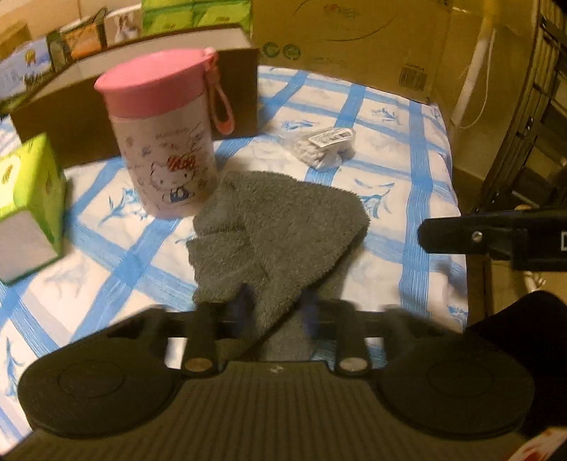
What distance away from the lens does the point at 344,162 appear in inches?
11.80

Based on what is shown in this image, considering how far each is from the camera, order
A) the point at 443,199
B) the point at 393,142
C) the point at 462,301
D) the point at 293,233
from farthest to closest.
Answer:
1. the point at 393,142
2. the point at 443,199
3. the point at 462,301
4. the point at 293,233

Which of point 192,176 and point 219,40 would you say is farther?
point 219,40

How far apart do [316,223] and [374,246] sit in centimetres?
8.9

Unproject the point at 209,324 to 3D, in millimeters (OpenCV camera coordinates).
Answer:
(-22, 33, 81)

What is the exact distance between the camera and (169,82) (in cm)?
14.7

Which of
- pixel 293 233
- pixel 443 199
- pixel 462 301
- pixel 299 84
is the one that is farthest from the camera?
pixel 299 84

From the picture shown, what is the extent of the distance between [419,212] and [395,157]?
95mm

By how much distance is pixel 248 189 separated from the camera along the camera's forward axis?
6.80 inches

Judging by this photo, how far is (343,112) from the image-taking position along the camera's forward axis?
383 mm

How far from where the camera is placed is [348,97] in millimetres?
420

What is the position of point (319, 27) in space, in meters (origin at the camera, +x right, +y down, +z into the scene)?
(0.085, -0.391, 0.414)

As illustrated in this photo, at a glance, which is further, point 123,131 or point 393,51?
point 393,51

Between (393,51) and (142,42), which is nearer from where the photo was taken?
(142,42)

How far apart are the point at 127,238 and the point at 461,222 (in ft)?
0.83

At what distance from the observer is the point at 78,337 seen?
15.4 centimetres

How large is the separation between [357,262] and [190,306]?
0.14 metres

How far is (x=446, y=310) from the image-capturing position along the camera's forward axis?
18.5cm

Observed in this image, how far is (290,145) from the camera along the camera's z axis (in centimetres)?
31.6

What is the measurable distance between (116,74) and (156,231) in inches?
5.68

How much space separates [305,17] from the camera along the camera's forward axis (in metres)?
0.41

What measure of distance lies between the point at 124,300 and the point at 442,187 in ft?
1.16

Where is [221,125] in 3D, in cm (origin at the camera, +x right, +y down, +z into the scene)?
(-5.0, -9.0, 22.4)
